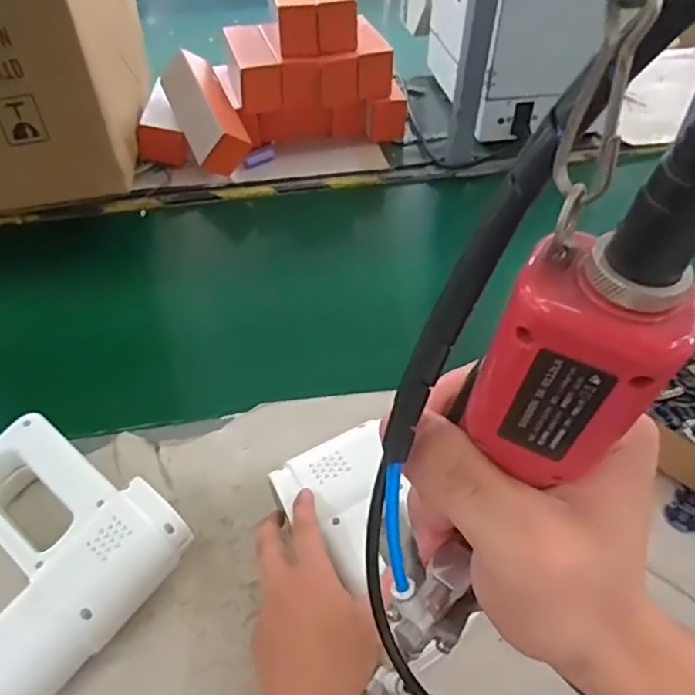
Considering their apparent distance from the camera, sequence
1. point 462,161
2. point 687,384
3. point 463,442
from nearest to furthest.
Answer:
point 463,442 < point 687,384 < point 462,161

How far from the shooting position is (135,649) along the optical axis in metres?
0.424

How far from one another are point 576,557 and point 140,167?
872 mm

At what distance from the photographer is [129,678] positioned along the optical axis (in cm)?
40.7

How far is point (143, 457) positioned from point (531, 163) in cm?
47.6

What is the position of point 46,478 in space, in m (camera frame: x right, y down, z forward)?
(-0.243, 0.106, 0.471)

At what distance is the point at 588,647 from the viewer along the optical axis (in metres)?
0.182

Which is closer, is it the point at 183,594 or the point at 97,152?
the point at 183,594

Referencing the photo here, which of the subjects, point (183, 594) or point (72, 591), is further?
point (183, 594)

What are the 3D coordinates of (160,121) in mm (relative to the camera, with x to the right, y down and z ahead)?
(-275, -331, 888)

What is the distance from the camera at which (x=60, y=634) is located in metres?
0.380

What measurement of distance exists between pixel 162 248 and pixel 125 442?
431 mm

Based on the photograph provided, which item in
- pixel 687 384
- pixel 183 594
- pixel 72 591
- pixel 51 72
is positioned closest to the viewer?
pixel 72 591

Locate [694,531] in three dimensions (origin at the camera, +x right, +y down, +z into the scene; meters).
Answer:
(0.287, 0.153, 0.498)

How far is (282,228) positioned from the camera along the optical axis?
94.5 centimetres

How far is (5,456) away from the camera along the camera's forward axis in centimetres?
48.3

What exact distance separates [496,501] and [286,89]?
84.8cm

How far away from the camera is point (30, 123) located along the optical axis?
2.293ft

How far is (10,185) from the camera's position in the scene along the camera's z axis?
2.408 feet

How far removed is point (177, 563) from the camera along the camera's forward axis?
18.02 inches

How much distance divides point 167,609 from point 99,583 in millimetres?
68

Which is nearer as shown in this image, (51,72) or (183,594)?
(183,594)

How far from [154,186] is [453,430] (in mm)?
807
